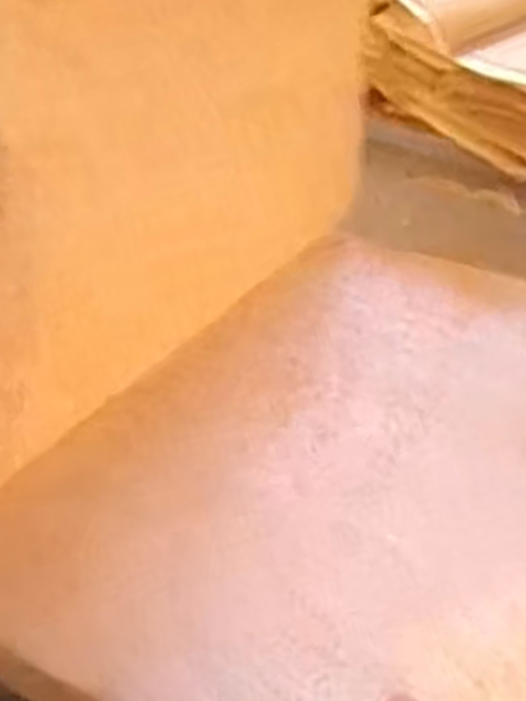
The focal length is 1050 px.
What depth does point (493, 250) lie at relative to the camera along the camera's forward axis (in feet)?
1.852

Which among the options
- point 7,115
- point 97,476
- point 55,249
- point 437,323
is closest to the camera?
point 7,115

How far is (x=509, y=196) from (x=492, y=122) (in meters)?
0.047

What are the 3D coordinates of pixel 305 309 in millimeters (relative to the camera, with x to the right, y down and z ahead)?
(20, -20, 506)

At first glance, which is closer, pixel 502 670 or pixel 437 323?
pixel 502 670

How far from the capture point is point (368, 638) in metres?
0.401

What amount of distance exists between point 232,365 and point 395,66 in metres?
0.203

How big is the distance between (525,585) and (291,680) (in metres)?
0.097

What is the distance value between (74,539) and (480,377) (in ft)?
0.648

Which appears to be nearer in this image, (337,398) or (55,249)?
(55,249)

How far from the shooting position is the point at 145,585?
16.26 inches

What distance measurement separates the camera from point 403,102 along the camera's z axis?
0.578 metres

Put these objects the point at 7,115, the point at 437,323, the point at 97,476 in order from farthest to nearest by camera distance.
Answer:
the point at 437,323, the point at 97,476, the point at 7,115

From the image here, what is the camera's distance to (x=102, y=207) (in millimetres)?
404

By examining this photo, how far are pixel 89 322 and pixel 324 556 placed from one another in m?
0.133

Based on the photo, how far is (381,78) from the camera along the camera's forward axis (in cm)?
57.7

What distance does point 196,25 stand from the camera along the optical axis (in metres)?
0.407

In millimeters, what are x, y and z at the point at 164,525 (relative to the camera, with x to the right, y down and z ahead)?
(-40, 71, 430)

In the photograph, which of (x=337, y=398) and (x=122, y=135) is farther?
(x=337, y=398)

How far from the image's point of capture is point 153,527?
0.428 meters

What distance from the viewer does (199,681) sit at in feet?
1.274

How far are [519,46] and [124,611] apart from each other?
336mm

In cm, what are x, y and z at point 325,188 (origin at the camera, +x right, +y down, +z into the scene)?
(3.0, -7.9, 51.2)
